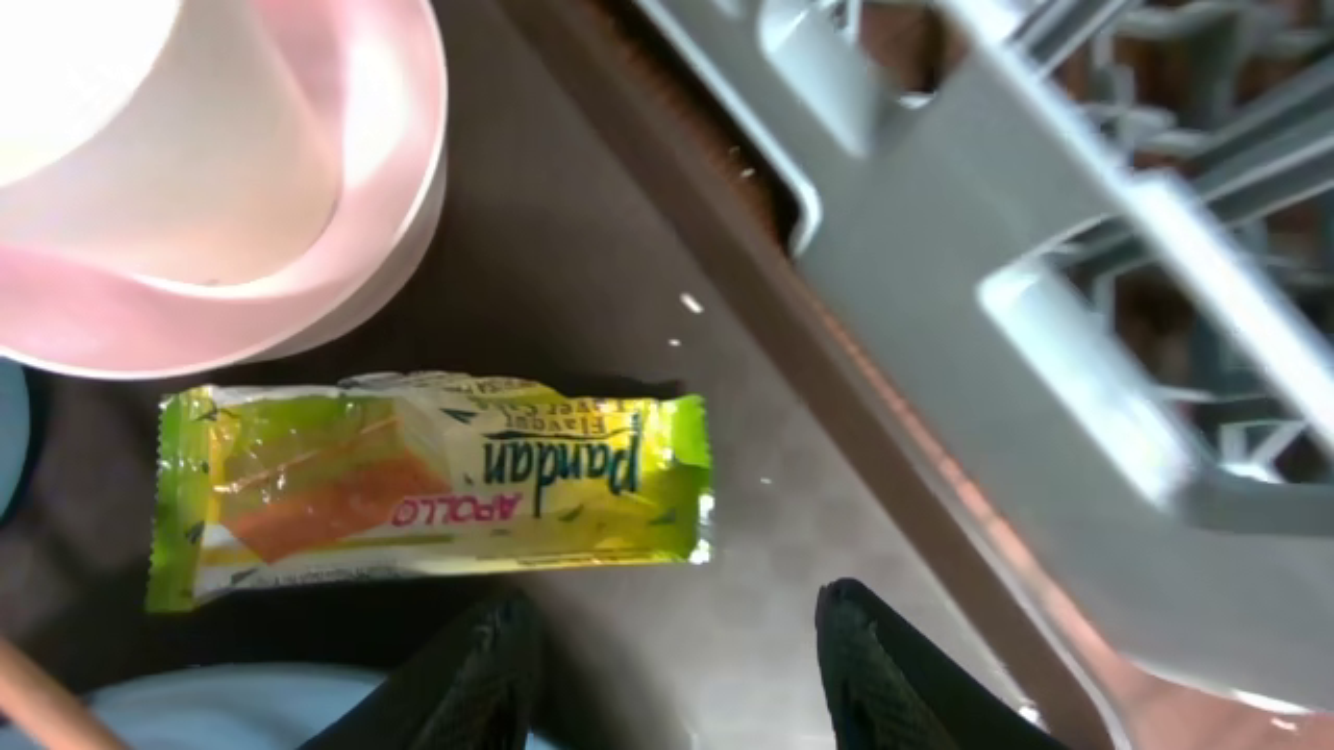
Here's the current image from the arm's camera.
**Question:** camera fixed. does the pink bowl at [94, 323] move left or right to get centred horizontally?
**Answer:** Right

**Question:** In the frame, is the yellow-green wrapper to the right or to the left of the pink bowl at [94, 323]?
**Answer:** Right

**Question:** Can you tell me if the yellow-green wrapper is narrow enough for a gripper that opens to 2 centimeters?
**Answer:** No

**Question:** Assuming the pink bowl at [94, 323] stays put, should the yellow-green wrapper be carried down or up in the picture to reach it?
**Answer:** Up

